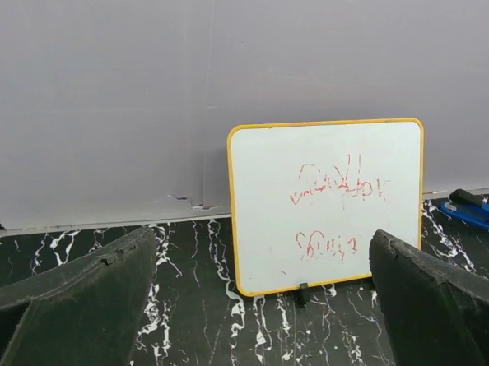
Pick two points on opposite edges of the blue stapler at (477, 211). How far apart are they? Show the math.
Actual size ≈ 6.0 cm
Endpoints: (473, 224), (483, 199)
Size in pixels = √((483 - 473)² + (224 - 199)²) = 27 px
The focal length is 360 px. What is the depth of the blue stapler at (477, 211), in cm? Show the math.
Distance = focal length · actual size / size in pixels = 360 · 6.0 / 27 = 80.0 cm
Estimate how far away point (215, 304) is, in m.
0.59
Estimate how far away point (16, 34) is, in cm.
43.4
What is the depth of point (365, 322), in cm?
60.5
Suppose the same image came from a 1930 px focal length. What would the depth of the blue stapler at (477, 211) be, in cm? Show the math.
Distance = focal length · actual size / size in pixels = 1930 · 6.0 / 27 = 428.9 cm
